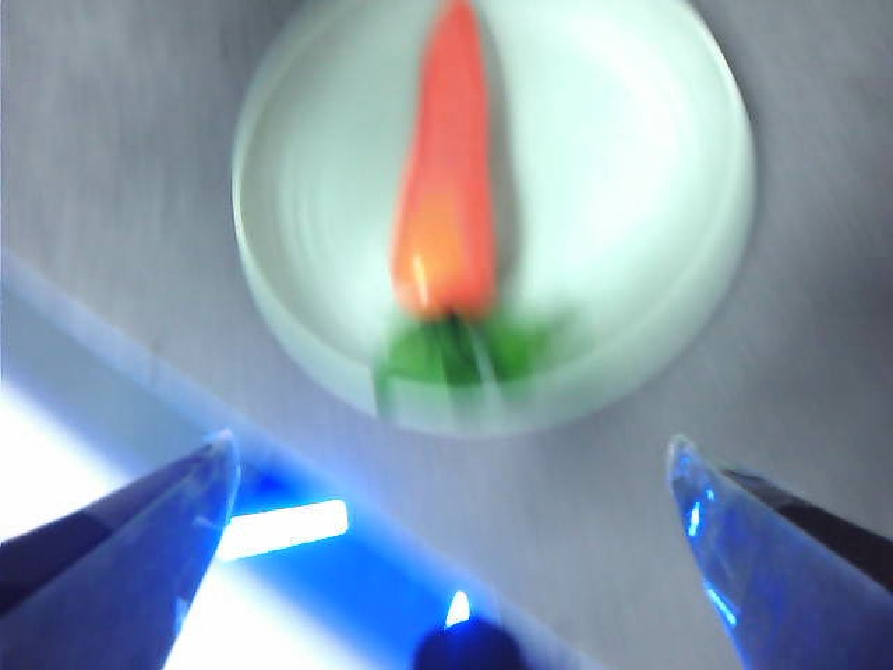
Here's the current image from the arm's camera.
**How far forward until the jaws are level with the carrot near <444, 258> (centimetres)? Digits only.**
10.2

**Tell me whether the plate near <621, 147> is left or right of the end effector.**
right

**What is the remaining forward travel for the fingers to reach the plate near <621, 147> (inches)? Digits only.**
5.9

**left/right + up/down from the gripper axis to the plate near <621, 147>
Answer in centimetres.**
6.7 right, 5.0 up

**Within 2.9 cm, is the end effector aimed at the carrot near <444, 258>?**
yes

